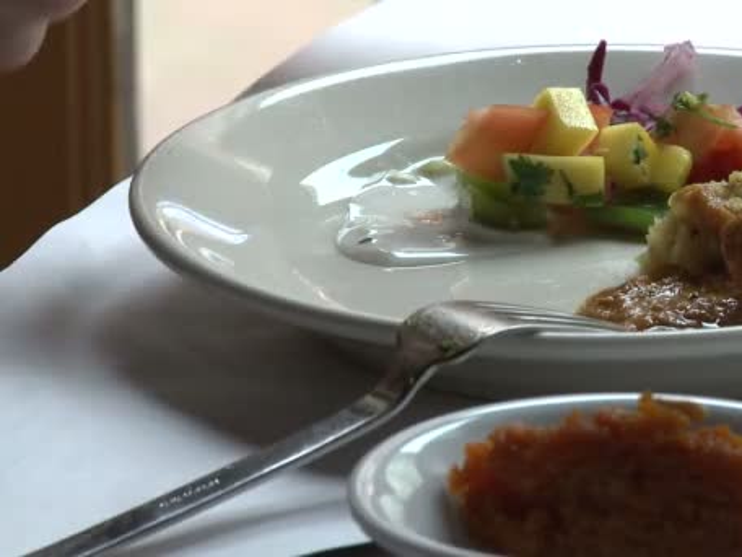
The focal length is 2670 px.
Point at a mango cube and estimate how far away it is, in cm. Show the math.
Position in the image: (627, 155)
Opposite edges: (614, 126), (641, 186)
Apparent span = √((641 - 614)² + (186 - 126)²) = 66 px
True span ≈ 2.4 cm
Distance from the camera = focal length × true span / apparent span = 2670 × 2.4 / 66 = 97.1 cm
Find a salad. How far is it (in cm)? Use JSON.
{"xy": [619, 149], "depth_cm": 96.1}
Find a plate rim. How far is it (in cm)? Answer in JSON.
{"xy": [376, 323], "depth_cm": 73.7}
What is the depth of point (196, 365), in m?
0.792
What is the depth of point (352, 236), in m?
0.889
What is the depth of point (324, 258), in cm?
87.0
